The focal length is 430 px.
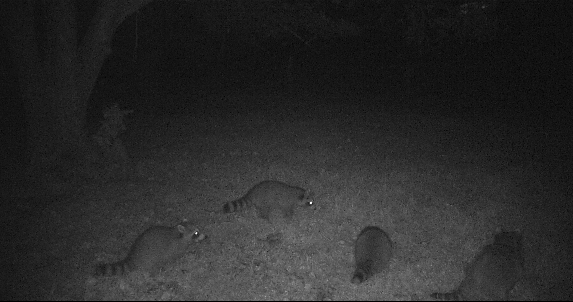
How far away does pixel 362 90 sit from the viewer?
27.9 m

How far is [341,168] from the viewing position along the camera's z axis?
9.94m

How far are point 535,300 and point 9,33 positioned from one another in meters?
10.5

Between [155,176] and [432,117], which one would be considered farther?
[432,117]

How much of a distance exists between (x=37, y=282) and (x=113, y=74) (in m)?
27.1

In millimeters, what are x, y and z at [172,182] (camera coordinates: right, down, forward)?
(-2357, 652, 8945)

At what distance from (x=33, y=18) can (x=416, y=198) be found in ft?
28.7

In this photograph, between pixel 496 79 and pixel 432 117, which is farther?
pixel 496 79

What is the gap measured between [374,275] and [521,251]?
2.31 m

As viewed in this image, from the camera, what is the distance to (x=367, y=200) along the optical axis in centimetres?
796

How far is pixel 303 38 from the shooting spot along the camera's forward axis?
45.9ft

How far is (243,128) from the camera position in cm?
1490

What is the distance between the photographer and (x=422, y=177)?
30.5 feet

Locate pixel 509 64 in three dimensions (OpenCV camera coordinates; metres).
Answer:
(12.94, -5.01, 25.23)

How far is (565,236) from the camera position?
266 inches

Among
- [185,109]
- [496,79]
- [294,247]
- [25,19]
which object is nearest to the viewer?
[294,247]

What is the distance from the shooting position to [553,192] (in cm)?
855

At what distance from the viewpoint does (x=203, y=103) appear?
21438mm

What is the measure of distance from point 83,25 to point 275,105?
29.4 feet

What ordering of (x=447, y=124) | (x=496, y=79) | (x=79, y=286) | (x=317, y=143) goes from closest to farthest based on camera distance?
(x=79, y=286)
(x=317, y=143)
(x=447, y=124)
(x=496, y=79)

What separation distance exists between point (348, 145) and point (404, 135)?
252 cm

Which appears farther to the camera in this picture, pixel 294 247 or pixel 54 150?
pixel 54 150

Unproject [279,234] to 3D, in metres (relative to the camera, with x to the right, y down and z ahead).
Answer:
(-0.10, 1.28, 6.70)
